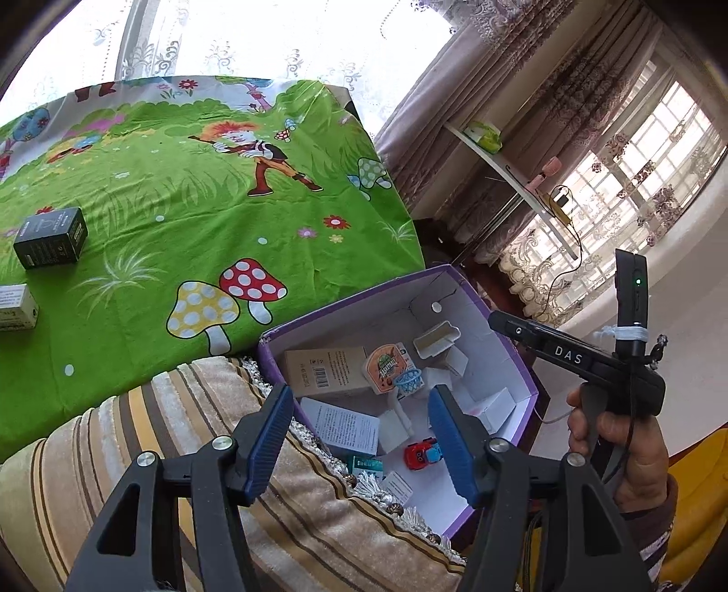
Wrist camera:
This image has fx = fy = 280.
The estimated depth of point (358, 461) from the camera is 9.4 in.
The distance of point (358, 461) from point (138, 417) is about 7.7 in.
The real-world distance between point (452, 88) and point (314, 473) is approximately 41.7 in.
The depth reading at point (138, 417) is 4.4 in.
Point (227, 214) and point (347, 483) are 11.2 in apart.
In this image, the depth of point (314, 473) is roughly 5.4 in.
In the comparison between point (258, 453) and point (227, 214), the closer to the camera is point (258, 453).
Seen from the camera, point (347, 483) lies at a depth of 5.9 in.
